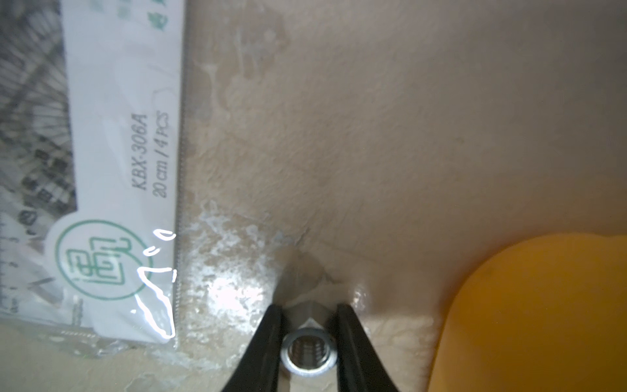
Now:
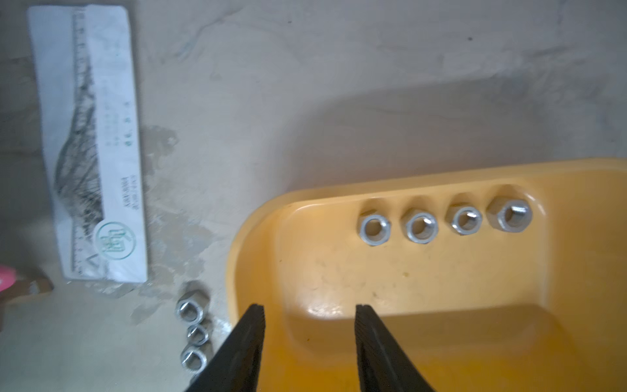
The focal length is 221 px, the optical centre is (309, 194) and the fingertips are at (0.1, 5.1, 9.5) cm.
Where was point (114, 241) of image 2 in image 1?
[101, 262]
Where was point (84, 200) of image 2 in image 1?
[25, 155]
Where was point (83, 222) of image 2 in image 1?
[21, 205]
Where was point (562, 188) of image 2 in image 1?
out of view
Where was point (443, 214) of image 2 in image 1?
out of view
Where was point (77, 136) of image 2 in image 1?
out of view
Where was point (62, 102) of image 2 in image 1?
out of view
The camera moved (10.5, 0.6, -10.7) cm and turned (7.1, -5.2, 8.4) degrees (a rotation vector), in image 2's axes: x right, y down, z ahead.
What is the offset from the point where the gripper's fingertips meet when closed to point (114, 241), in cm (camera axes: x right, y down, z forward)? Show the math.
In image 1: (101, 262)
Lens distortion: small
With the camera's turn undone = (101, 262) rotated by (-7.1, 5.2, -8.4) degrees = (140, 315)
Parallax in y = 315 - 241 = 74 px
Pixels from centre = 315 - 194 = 121 px
Depth = (focal length * move down - pixels from centre * move ahead) / parallax = (221 * 0.6 - 121 * (-10.7)) / 74 = (132.6 - (-1294.7)) / 74 = 1427.3 / 74 = 19.3 cm
Right of the camera ~ -17.2 cm
Down from the camera ~ 3.8 cm
From the fingertips = (right, down, depth) - fingertips = (-17.2, 3.8, 19.3) - (0.1, 5.1, 9.5) = (-17.3, -1.3, 9.8) cm
Between the fingers? no
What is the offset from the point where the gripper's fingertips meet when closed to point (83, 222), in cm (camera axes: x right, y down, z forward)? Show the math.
In image 1: (21, 205)
Lens distortion: small
With the camera's turn undone = (21, 205) rotated by (-7.1, 5.2, -8.4) degrees = (70, 268)
Parallax in y = 268 - 222 = 46 px
Pixels from centre = 268 - 194 = 74 px
Depth = (focal length * move down - pixels from centre * move ahead) / parallax = (221 * 0.6 - 74 * (-10.7)) / 46 = (132.6 - (-791.8)) / 46 = 924.4 / 46 = 20.1 cm
Right of the camera ~ -20.7 cm
Down from the camera ~ 2.4 cm
From the fingertips = (right, down, depth) - fingertips = (-20.7, 2.4, 20.1) - (0.1, 5.1, 9.5) = (-20.8, -2.7, 10.6) cm
Between the fingers? no
